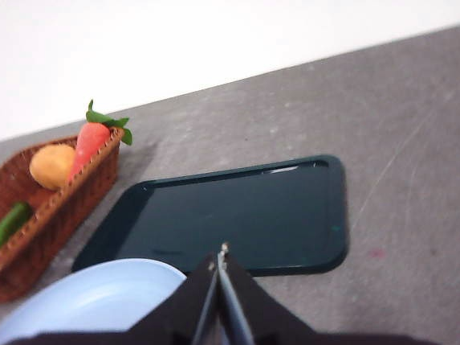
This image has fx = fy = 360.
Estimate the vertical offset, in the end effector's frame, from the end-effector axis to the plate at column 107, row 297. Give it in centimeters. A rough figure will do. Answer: 13 cm down.
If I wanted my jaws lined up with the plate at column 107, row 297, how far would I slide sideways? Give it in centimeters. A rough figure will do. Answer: 10 cm to the left.
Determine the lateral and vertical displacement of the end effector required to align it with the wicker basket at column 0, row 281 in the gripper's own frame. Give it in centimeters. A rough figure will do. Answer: 20 cm to the left, 12 cm down.
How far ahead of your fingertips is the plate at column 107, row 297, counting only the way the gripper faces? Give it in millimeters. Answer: Approximately 161 mm.
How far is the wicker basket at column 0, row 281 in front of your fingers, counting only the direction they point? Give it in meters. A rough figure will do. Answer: Approximately 0.17 m.
